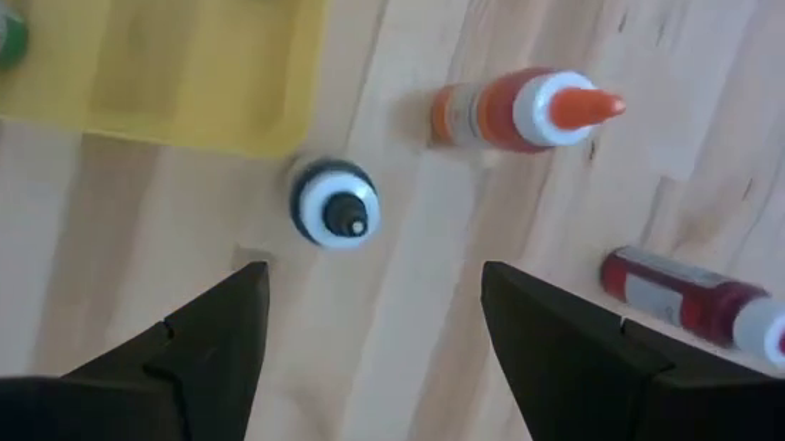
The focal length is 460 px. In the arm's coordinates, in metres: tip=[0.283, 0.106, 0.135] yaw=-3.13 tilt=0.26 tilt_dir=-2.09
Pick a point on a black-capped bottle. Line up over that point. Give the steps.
Black-capped bottle: pixel (334, 204)
Where the gripper would land: (343, 232)
Gap right in the picture ≈ -0.003 m
Gap up in the picture ≈ 0.009 m
Picture right, in the arm's axes = (cos(yaw), sin(yaw)) = (cos(-3.13), sin(-3.13)) = (-1.000, -0.012)
Picture up, in the arm's axes = (-sin(yaw), cos(yaw)) = (0.012, -1.000)
Move = gap right × picture right + gap up × picture up = -0.003 × (-1.000, -0.012) + 0.009 × (0.012, -1.000) = (0.003, -0.009) m
Goal = tip + move = (0.283, 0.106) + (0.003, -0.009) = (0.286, 0.097) m
Length of the move = √(0.003² + (-0.009)²) = 0.009 m
Lined up before moving (within 0.02 m)? 0.009 < 0.02, so yes
